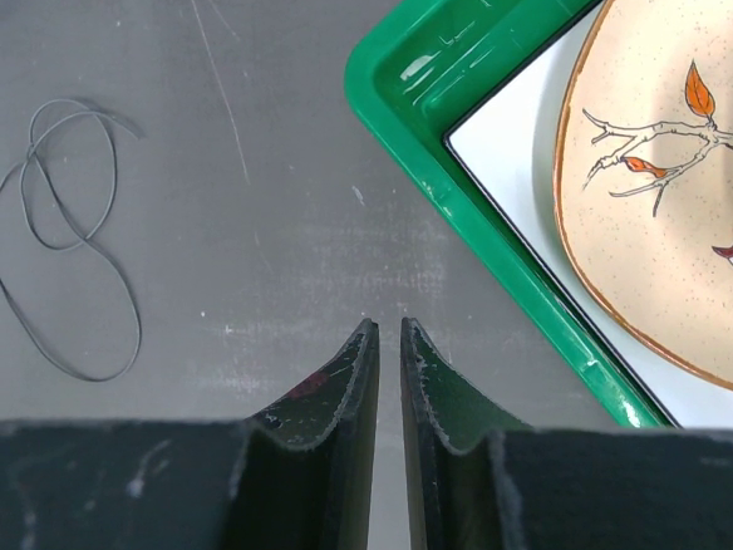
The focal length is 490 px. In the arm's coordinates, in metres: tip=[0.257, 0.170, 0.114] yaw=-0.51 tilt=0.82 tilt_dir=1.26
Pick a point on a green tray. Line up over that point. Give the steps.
Green tray: pixel (414, 69)
Spot straight below the gripper: (431, 287)
Offset right in the picture ≈ -0.004 m
Offset up in the picture ≈ 0.097 m
Picture right, in the arm's axes = (cos(yaw), sin(yaw)) = (cos(-0.51), sin(-0.51)) = (0.873, -0.488)
Picture up, in the arm's axes = (-sin(yaw), cos(yaw)) = (0.488, 0.873)
Move = offset right * picture right + offset up * picture up = -0.004 * (0.873, -0.488) + 0.097 * (0.488, 0.873) = (0.044, 0.087) m
Goal = tip + move = (0.257, 0.170) + (0.044, 0.087) = (0.301, 0.257) m
Length of the move = sqrt(0.044^2 + 0.087^2) = 0.097 m
Already lined up (within 0.02 m)? 0.097 >= 0.02, so no
